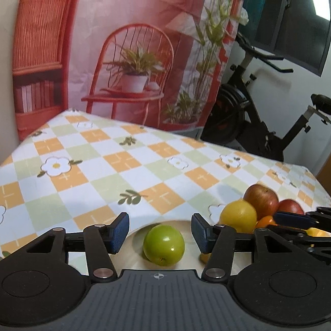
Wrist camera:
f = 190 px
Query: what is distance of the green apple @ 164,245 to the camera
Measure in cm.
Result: 16.8 cm
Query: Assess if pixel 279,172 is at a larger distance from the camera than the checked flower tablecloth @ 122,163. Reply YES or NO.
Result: YES
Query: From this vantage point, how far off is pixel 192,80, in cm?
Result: 106.6 cm
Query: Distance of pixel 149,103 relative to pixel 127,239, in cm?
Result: 86.2 cm
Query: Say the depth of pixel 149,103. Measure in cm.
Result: 95.4 cm
